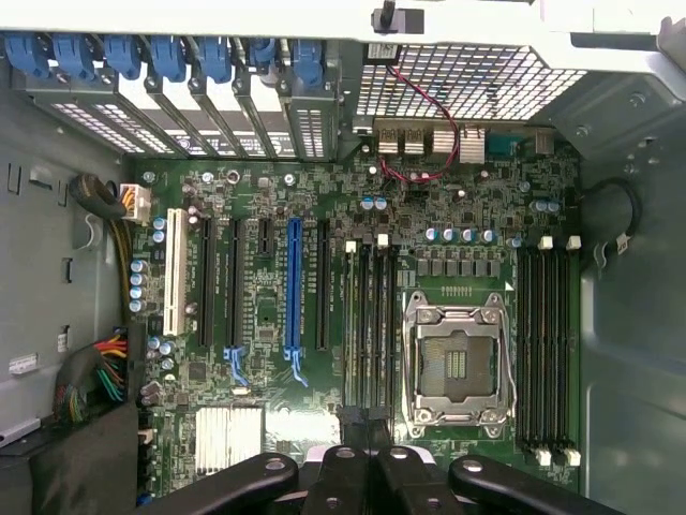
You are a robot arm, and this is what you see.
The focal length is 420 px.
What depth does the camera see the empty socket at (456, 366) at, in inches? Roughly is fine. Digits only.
12

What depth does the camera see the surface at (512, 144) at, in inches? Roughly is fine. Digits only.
12

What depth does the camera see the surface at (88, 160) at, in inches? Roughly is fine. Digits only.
10

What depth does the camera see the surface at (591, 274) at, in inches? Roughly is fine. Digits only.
12

